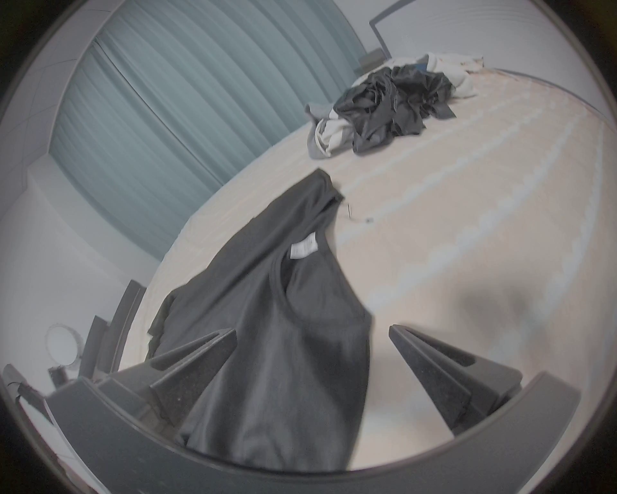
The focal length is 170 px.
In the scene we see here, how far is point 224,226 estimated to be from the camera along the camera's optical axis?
43.1 cm

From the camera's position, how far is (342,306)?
4.80 inches

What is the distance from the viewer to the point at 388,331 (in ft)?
0.325

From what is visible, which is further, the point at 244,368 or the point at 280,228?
the point at 280,228

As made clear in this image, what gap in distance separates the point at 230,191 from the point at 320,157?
60.2 cm

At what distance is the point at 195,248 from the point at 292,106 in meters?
1.300

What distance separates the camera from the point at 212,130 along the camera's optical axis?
1.096 meters

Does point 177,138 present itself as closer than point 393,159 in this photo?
No

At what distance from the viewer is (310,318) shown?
5.08 inches

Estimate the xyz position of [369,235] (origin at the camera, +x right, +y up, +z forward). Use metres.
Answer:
(0.060, 0.011, 0.155)

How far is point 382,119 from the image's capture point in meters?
0.227

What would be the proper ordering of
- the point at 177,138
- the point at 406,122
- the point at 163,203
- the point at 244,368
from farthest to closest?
the point at 163,203 > the point at 177,138 > the point at 406,122 > the point at 244,368

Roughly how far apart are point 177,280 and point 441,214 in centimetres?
60.7

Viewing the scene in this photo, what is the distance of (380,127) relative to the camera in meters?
0.229

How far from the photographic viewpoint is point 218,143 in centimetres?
118.4

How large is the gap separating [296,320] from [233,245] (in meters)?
0.177

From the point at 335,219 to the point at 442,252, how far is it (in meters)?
0.121

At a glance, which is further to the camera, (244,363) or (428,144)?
(428,144)

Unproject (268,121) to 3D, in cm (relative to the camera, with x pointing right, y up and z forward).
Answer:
(-32.3, 102.7, 114.0)

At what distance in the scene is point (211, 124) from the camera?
106.1cm

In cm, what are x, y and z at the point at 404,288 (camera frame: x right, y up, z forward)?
(7.1, -3.0, 11.0)

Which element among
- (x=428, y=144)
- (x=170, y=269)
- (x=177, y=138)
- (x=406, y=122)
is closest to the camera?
(x=428, y=144)

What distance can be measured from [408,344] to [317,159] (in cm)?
37.9
